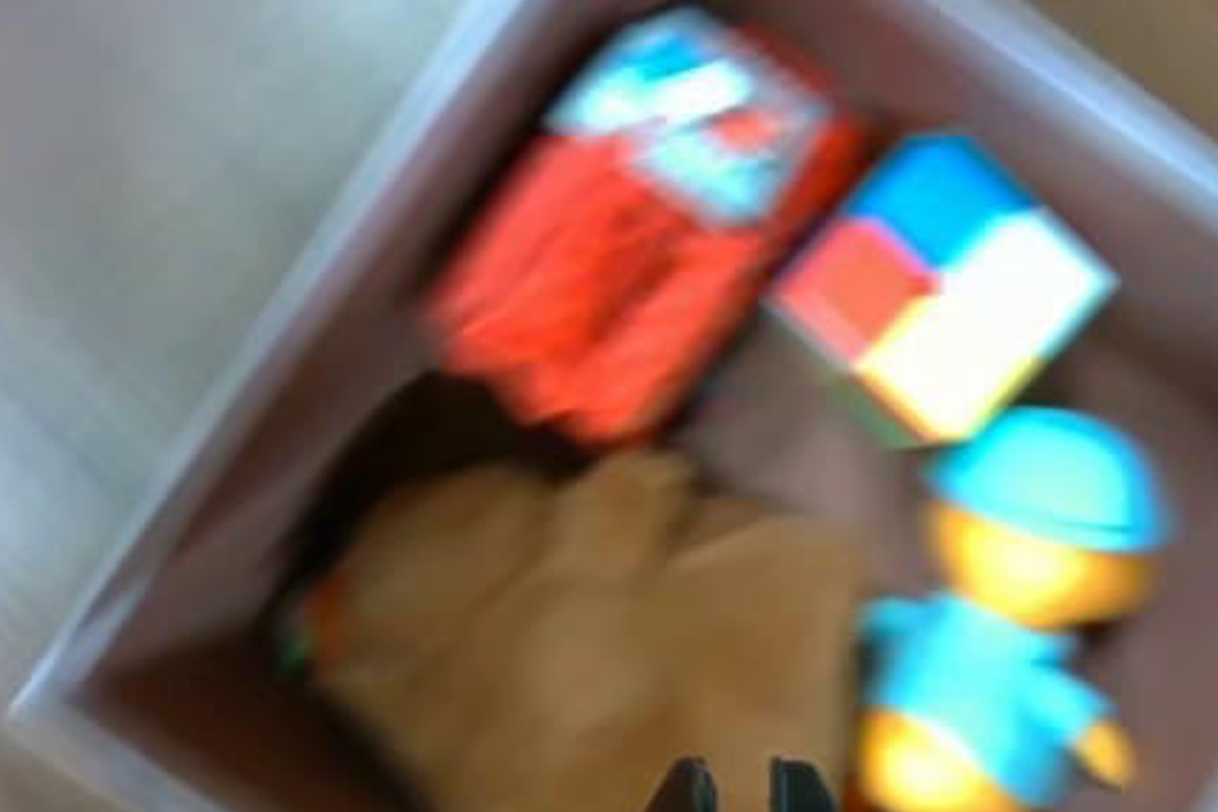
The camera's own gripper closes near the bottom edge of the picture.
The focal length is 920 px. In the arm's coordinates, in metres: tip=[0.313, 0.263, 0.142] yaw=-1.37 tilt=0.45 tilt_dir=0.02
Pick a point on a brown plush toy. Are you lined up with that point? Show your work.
Brown plush toy: pixel (583, 631)
Where the gripper would land: (704, 615)
Error right in the picture ~ -0.028 m
Error up in the picture ~ -0.003 m
Picture right, in the arm's axes = (cos(yaw), sin(yaw)) = (cos(-1.37), sin(-1.37)) = (0.199, -0.980)
Picture up, in the arm's axes = (-sin(yaw), cos(yaw)) = (0.980, 0.199)
Move = error right * picture right + error up * picture up = -0.028 * (0.199, -0.980) + (-0.003) * (0.980, 0.199) = (-0.009, 0.027) m
New position = tip + move = (0.313, 0.263) + (-0.009, 0.027) = (0.304, 0.290) m
Length of the move = sqrt((-0.009)**2 + 0.027**2) = 0.028 m
Lined up (within 0.02 m)? 0.028 >= 0.02, so no
